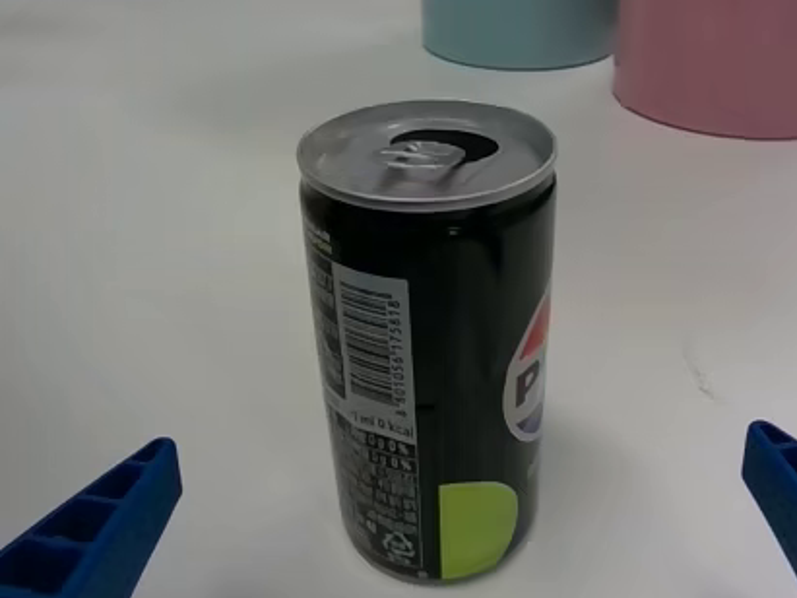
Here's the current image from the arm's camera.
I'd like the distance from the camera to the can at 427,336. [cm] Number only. 14.6
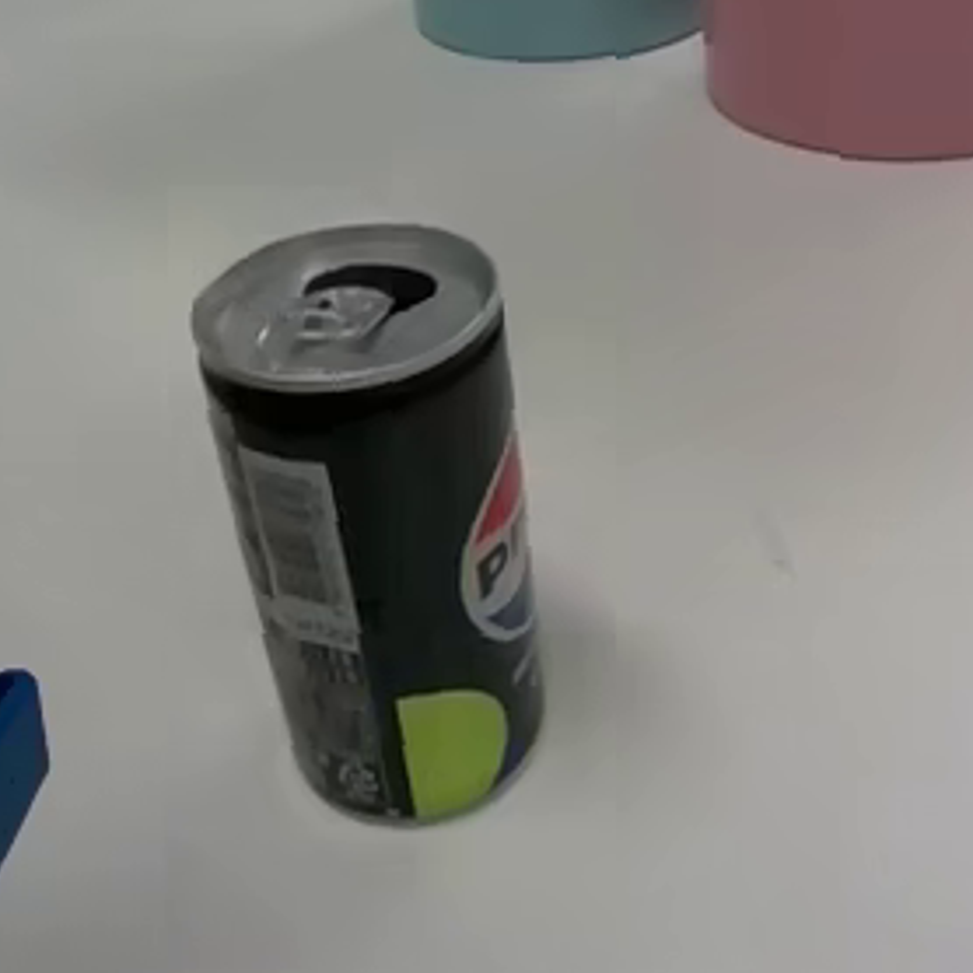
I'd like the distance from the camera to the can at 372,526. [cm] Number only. 22.7
